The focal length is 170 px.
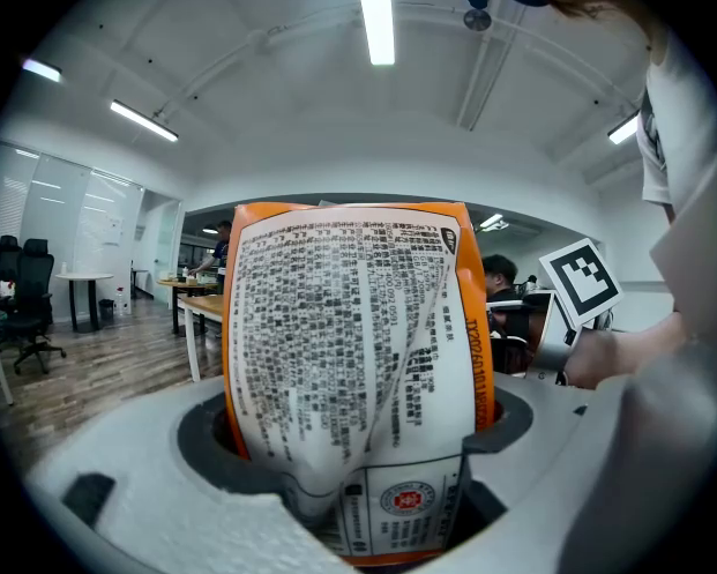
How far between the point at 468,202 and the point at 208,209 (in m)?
4.38

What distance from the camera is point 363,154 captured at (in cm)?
198.3

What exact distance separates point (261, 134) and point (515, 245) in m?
6.85

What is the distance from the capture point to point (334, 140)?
2.05m

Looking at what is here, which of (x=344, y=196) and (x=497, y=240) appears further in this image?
(x=497, y=240)

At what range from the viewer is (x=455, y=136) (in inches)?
67.61

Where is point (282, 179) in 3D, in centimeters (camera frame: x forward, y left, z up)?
(222.6, 113.8, 158.9)

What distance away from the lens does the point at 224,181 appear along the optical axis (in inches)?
97.84

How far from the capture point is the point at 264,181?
2.29 meters

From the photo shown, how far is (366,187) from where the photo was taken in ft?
6.52

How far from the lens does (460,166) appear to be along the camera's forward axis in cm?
175.4

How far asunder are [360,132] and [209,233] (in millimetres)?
5952

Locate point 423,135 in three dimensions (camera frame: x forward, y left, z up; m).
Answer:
(1.807, -0.860, 2.039)

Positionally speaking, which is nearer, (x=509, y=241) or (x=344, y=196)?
(x=344, y=196)

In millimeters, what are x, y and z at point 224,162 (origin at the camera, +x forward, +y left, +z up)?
(2485, 2650, 2434)

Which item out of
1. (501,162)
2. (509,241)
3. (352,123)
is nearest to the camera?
(501,162)

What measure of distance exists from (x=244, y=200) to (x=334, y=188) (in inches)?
61.86

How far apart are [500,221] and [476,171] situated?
2485mm

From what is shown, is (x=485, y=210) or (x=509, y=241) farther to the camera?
(x=509, y=241)

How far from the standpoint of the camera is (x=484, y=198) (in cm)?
171.9

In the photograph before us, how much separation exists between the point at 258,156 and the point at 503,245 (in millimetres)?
6703

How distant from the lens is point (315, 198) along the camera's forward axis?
7.304 feet

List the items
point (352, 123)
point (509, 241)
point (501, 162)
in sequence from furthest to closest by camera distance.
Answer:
1. point (509, 241)
2. point (352, 123)
3. point (501, 162)
